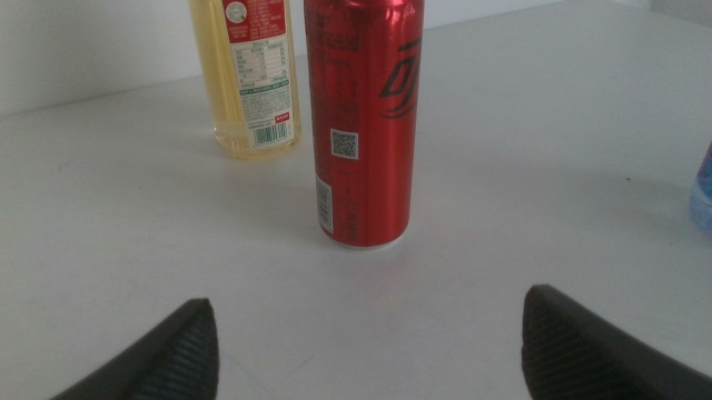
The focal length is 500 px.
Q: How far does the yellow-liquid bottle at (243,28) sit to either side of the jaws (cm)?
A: 7.4 centimetres to the left
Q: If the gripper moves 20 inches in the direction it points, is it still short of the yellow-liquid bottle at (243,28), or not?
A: No
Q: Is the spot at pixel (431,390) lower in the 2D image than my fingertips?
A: Yes
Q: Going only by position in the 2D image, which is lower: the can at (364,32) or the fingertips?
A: The fingertips
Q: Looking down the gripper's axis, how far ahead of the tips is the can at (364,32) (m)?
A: ~0.127 metres
